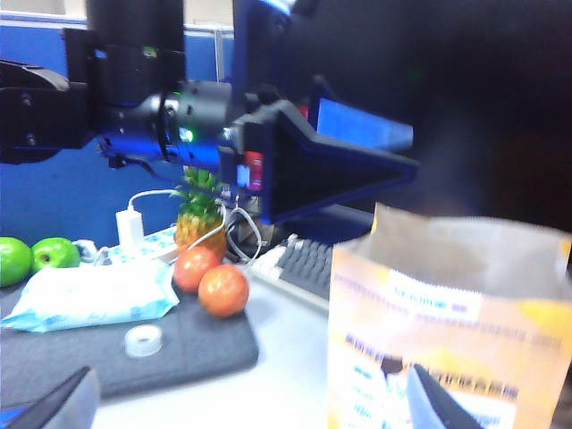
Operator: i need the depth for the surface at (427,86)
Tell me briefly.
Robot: Depth: 49.0 centimeters.
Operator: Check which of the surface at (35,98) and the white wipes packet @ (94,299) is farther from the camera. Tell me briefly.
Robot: Probably the white wipes packet @ (94,299).
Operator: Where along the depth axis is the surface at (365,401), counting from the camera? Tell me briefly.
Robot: 30.6 centimeters or so.
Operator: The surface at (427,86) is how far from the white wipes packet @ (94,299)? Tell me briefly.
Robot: ~54.3 centimeters
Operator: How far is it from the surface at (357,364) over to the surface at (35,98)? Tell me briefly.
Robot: Roughly 27.2 centimeters in a straight line.
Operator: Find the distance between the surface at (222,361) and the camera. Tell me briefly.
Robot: Around 54.4 centimeters.
